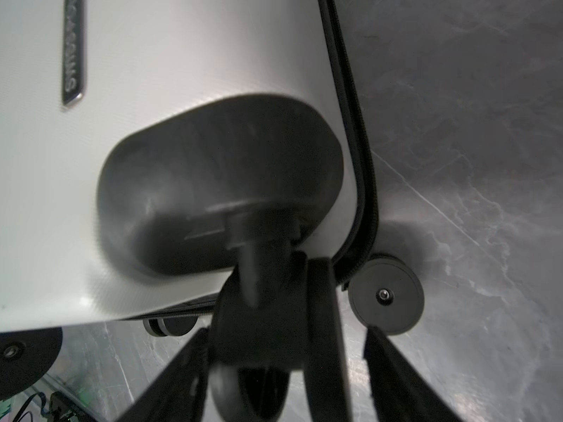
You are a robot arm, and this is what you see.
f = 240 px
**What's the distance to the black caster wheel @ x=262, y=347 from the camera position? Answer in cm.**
7.7

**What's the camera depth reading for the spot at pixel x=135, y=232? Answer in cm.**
8.1

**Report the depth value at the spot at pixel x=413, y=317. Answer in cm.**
18.6

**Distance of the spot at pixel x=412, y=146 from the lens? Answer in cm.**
22.6

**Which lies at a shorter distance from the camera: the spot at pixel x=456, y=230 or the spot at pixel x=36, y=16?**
spot at pixel x=36, y=16

